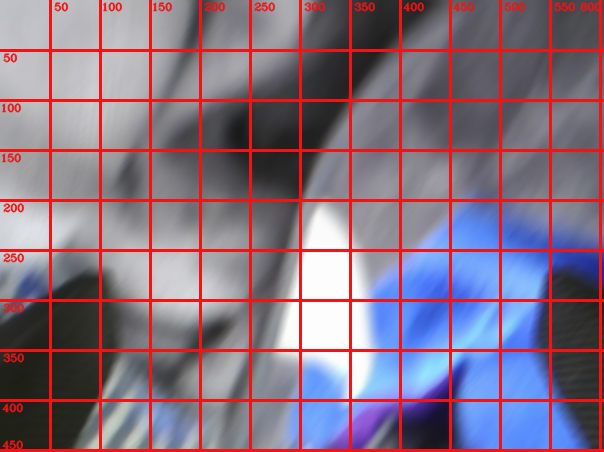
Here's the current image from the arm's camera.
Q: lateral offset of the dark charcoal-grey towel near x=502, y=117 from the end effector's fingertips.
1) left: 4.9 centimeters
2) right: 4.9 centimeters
2) right: 4.9 centimeters
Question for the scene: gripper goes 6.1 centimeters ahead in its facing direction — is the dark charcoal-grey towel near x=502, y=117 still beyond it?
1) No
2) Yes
1) No
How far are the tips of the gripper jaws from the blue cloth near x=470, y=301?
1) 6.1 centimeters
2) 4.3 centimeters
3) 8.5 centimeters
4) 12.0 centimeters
1) 6.1 centimeters
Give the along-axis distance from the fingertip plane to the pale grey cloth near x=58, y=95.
1.9 centimeters
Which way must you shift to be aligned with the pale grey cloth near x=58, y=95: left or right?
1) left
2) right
1) left
